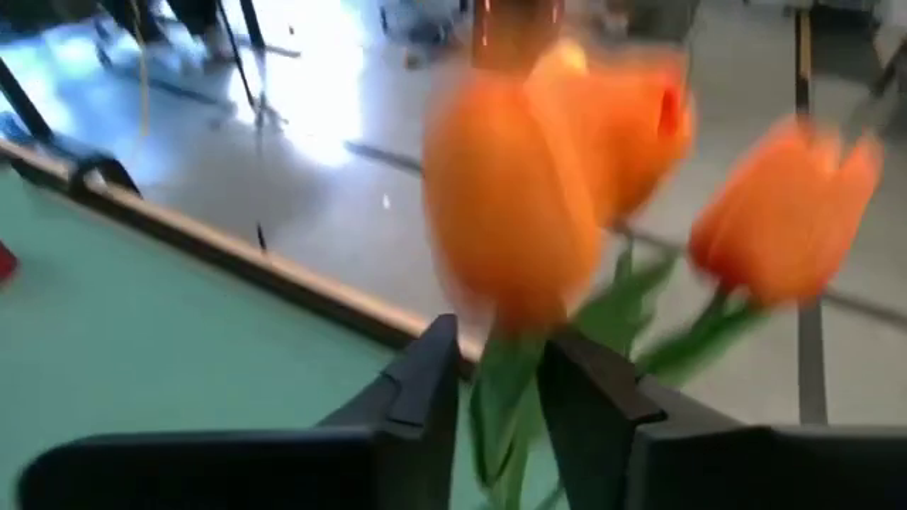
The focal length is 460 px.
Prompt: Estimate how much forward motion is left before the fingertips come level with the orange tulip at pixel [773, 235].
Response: 1.1 cm.

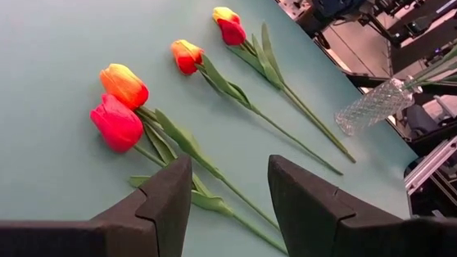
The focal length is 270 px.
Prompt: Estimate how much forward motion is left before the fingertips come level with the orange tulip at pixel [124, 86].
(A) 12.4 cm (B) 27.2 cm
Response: (A)

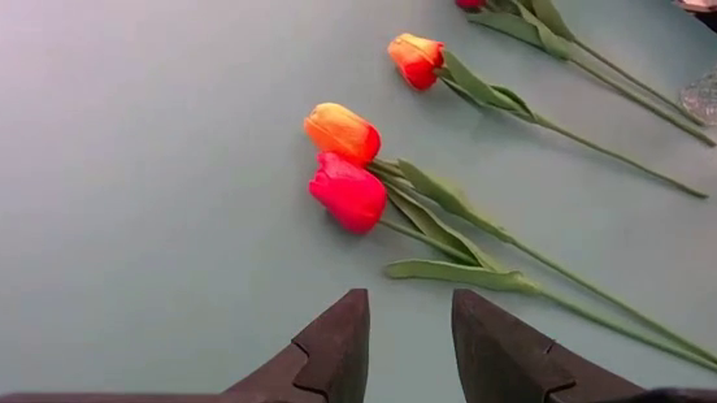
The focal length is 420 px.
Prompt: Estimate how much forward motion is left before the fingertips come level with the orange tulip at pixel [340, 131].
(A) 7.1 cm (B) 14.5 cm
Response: (B)

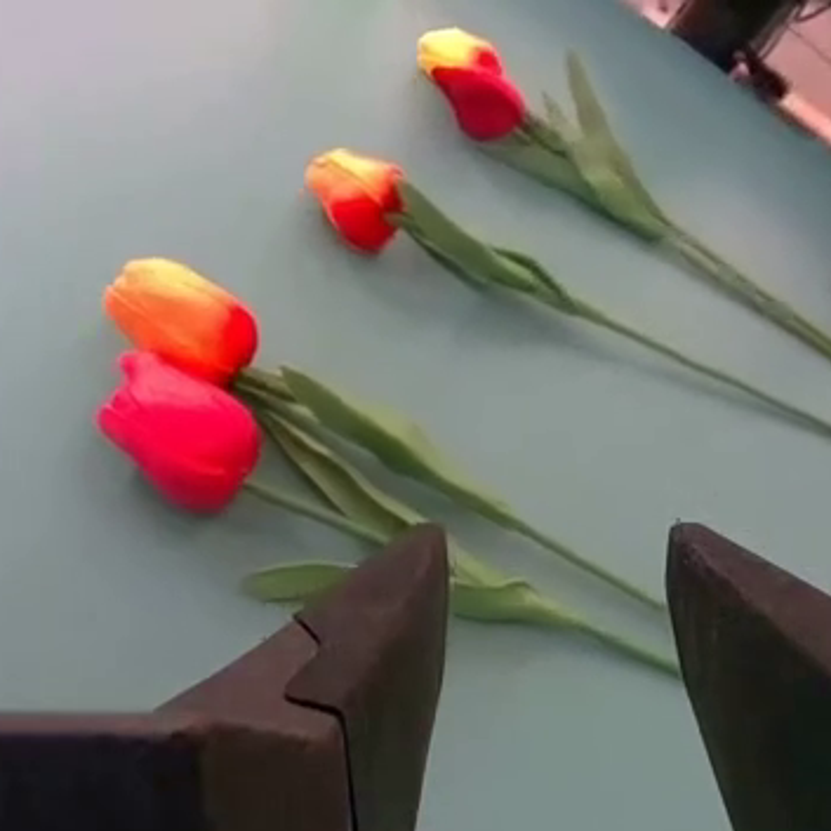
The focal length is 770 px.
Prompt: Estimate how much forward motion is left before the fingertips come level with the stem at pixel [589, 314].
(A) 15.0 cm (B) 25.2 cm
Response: (B)

